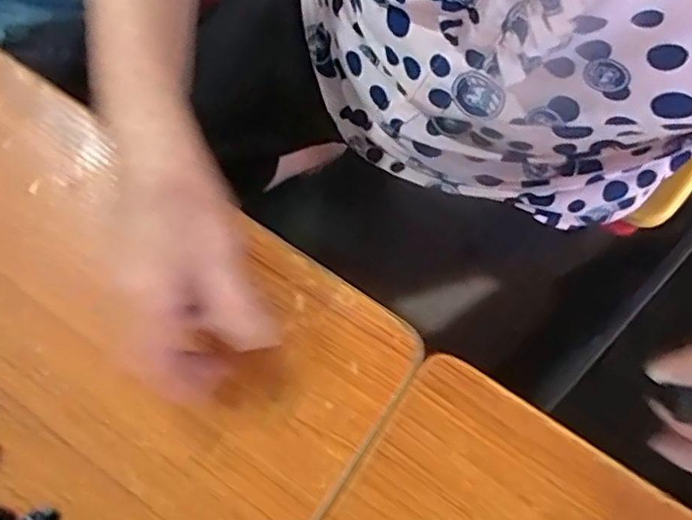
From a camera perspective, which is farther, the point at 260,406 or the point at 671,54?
the point at 260,406

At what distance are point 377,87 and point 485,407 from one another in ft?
0.729

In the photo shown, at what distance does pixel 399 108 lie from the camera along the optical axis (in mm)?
405

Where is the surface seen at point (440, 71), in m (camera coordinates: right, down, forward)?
(0.054, -0.107, 0.342)

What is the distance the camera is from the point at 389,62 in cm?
37.9

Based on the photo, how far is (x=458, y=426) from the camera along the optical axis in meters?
0.366

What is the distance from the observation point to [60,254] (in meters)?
0.401

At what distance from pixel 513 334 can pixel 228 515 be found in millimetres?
617

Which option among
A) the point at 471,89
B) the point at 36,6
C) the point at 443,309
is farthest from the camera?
the point at 443,309

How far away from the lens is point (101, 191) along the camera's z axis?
0.397 metres

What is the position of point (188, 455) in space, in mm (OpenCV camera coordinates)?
(-96, 118, 371)

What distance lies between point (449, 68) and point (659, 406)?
8.56 inches

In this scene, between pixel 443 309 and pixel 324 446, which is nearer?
pixel 324 446

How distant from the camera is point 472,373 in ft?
1.208

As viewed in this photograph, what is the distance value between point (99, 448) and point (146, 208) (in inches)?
6.78

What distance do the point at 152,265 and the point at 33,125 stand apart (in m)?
0.185

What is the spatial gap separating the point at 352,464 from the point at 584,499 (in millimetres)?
137

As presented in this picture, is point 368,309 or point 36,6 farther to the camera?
point 36,6

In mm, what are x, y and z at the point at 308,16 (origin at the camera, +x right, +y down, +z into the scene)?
(-31, -201, 495)

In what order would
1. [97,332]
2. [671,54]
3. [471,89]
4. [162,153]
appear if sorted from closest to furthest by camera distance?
[671,54], [162,153], [471,89], [97,332]

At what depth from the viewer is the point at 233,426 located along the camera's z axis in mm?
371

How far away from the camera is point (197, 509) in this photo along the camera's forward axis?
0.369 metres

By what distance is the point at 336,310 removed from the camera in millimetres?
375
